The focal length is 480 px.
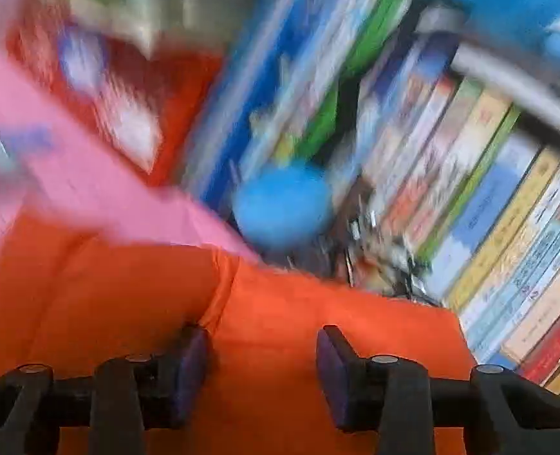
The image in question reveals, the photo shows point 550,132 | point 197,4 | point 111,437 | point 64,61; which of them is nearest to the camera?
point 111,437

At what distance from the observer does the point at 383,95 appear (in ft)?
1.176

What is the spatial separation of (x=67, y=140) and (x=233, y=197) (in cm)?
19.5

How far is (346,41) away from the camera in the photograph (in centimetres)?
35.0

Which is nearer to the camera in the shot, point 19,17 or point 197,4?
point 197,4

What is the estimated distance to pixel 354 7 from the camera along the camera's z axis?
0.340 m

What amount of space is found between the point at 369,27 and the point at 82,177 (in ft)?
0.891

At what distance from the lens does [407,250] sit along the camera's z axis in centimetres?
38.2

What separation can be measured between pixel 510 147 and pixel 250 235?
0.695 feet

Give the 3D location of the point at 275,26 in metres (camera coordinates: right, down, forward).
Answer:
(-0.003, -0.160, 0.363)

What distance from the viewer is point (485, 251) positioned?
0.359 meters

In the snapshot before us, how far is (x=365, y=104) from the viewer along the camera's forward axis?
36.4 cm

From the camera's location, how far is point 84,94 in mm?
471

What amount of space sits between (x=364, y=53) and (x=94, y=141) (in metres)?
0.283

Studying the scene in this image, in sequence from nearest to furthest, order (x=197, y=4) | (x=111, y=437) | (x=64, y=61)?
(x=111, y=437)
(x=197, y=4)
(x=64, y=61)

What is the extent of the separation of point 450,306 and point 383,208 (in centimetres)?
9.9

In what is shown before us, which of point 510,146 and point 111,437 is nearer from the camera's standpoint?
point 111,437

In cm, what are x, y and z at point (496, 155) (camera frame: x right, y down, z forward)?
(16.6, -5.5, 34.2)

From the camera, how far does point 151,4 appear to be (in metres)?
0.336

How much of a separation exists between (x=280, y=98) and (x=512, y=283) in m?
0.234

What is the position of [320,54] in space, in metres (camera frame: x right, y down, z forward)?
(0.032, -0.134, 0.358)

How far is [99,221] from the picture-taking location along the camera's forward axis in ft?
1.174

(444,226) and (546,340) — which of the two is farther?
(444,226)
